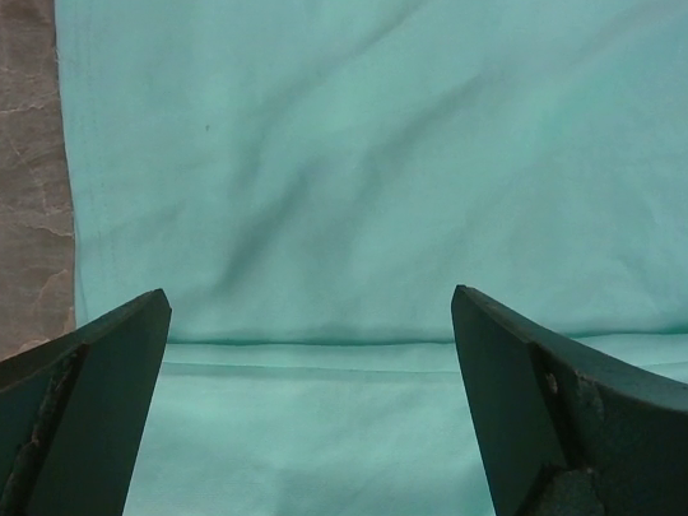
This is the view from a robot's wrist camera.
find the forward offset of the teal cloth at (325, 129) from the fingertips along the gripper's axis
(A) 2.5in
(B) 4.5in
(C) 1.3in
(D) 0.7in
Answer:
B
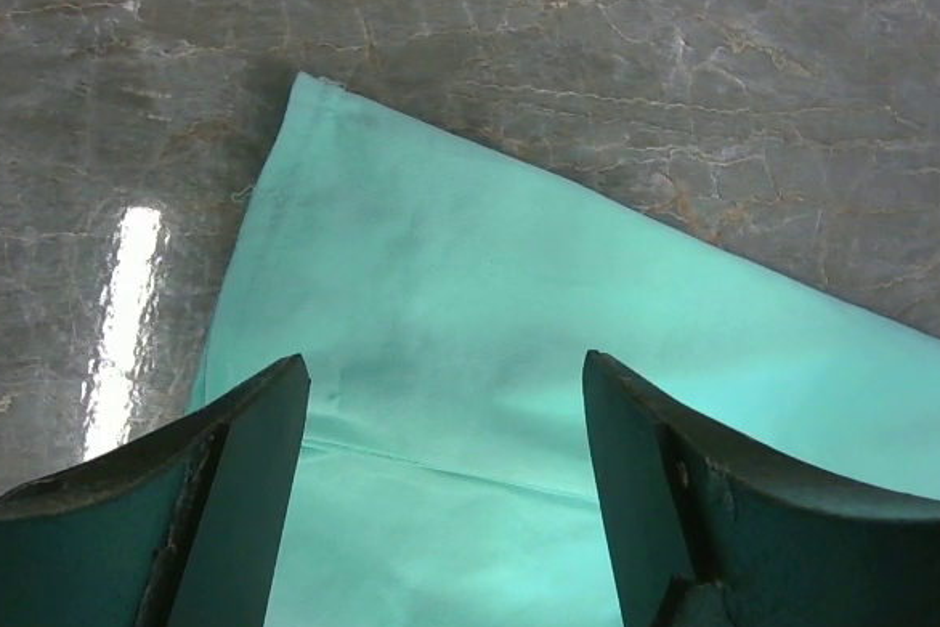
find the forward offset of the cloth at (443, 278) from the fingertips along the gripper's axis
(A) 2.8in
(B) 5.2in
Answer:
A
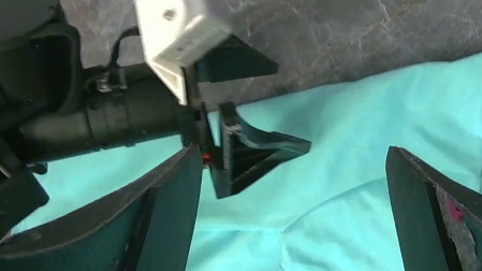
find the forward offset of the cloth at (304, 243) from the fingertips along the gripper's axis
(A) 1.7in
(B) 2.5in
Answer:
B
